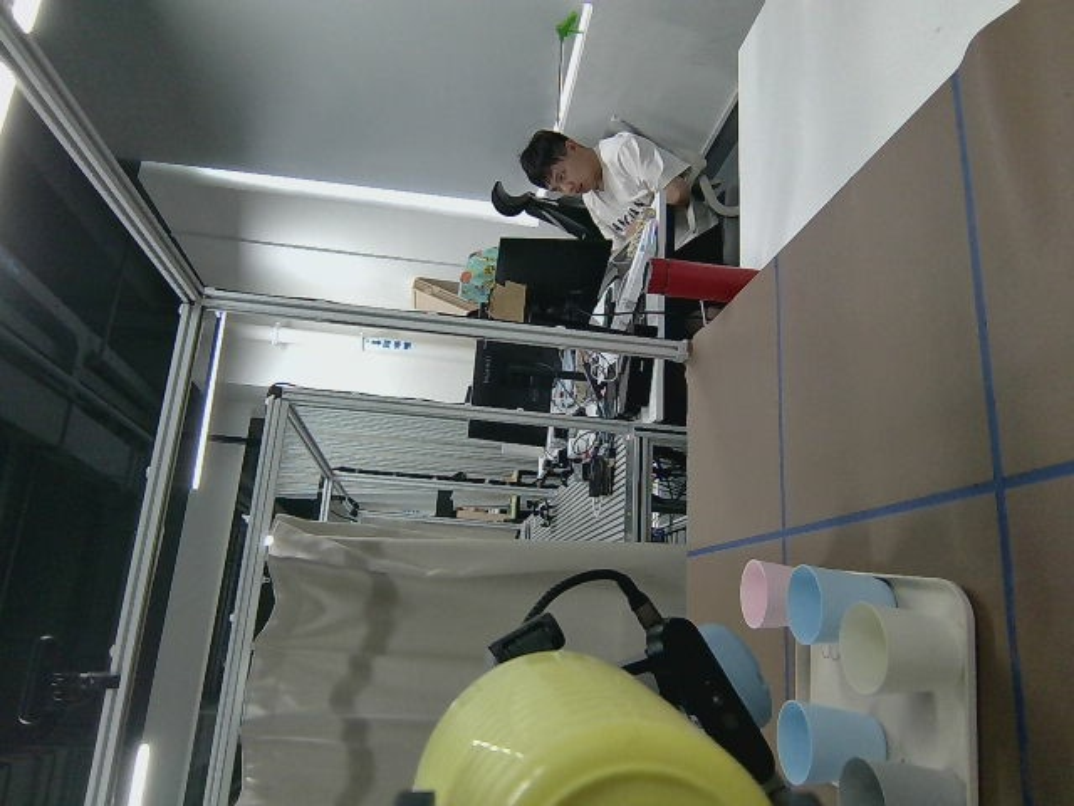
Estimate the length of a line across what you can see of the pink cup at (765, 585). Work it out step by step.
True size ≈ 7.0 cm
Edge pixels: (762, 626), (768, 563)
Size in pixels = sqrt((768 - 762)^2 + (626 - 563)^2) = 63 px
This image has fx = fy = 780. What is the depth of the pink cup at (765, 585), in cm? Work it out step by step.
Distance from the camera = focal length * true size / size in pixels = 780 * 7.0 / 63 = 86.7 cm
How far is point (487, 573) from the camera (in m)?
1.877
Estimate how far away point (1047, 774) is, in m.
0.554
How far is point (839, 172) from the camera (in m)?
1.175
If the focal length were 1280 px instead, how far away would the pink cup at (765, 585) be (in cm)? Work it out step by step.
Distance from the camera = focal length * true size / size in pixels = 1280 * 7.0 / 63 = 142.2 cm
